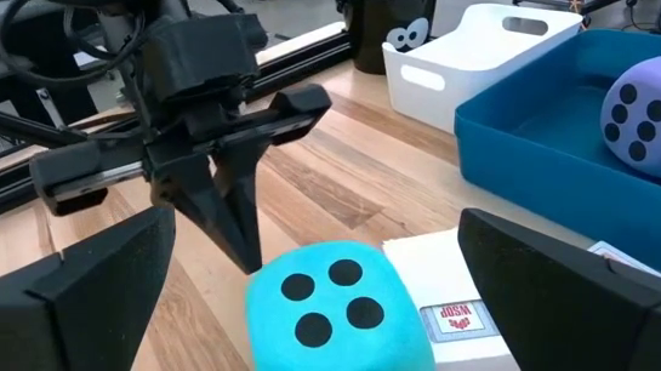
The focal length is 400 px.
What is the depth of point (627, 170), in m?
0.343
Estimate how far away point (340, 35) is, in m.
0.697
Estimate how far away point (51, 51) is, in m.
0.773
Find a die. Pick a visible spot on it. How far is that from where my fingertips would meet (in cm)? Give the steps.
Where the fingertips would meet: at (319, 221), depth ≈ 10.9 cm
Die: at (334, 320), depth ≈ 18.0 cm
Ahead = object depth − fingertip depth = 18.0 − 10.9 = 7.1 cm
Right of the fingertips ≈ 1.4 cm
Down from the fingertips ≈ 5.8 cm
Total distance = √(ahead² + right² + down²) = √(7.1² + 1.4² + 5.8²) = 9.3 cm
